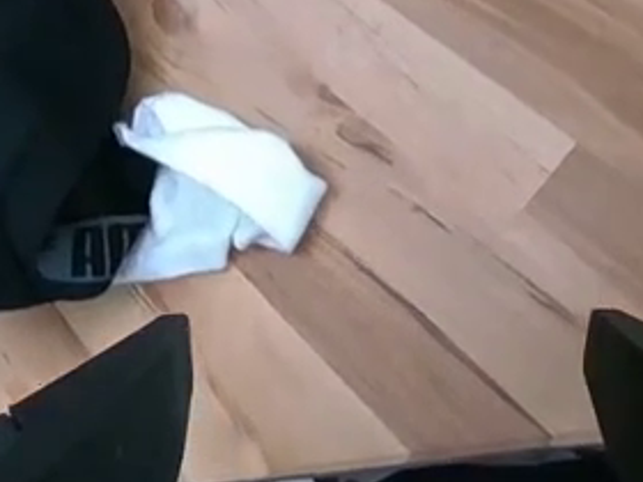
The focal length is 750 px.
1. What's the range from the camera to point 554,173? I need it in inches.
11.1 in
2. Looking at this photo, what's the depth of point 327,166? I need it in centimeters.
32.6 cm
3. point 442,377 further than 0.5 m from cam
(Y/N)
N
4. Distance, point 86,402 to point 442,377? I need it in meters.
0.233 m
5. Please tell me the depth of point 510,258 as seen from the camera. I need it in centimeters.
28.6 cm
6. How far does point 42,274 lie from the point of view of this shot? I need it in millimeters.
337 mm
